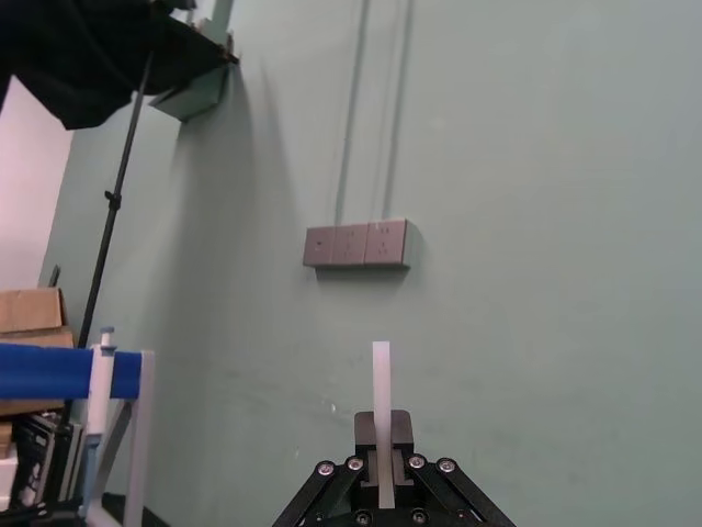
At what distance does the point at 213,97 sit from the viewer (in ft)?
4.628

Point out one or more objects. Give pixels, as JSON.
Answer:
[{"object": "rod", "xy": [381, 384]}]

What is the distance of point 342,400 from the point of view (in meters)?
0.873

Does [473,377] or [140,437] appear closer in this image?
[140,437]

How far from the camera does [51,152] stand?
231.3cm

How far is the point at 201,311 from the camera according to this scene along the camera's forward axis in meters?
1.256

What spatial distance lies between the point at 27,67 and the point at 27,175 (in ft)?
4.647

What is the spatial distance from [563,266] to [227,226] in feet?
3.007

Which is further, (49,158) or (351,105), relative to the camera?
(49,158)

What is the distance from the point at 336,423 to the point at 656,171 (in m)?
0.700

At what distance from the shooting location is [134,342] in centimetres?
147.8

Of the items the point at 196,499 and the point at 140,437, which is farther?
the point at 196,499

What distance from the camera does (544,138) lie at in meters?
0.717

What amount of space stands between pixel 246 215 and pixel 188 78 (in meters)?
0.519

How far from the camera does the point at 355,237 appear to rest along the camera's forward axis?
890 mm

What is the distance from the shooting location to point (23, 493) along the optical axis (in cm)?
142.2

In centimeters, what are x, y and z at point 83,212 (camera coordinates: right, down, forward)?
(-131.9, -28.2, 208.1)

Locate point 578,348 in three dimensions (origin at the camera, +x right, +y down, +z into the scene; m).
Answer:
(0.325, 0.114, 0.626)
